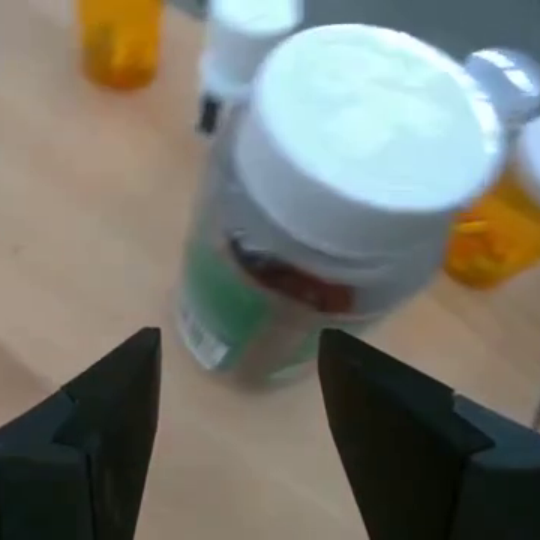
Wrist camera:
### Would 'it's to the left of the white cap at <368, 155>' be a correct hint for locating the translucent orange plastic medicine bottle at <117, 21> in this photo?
yes

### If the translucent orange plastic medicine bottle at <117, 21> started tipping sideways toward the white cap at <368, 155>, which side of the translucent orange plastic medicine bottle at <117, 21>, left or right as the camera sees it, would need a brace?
right

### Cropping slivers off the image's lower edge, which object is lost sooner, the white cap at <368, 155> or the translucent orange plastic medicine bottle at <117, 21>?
the white cap

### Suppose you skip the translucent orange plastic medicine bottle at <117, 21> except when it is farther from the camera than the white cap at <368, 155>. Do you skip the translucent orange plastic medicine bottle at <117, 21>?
no

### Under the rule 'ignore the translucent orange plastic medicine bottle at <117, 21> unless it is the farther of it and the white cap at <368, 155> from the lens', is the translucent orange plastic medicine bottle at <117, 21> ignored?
no

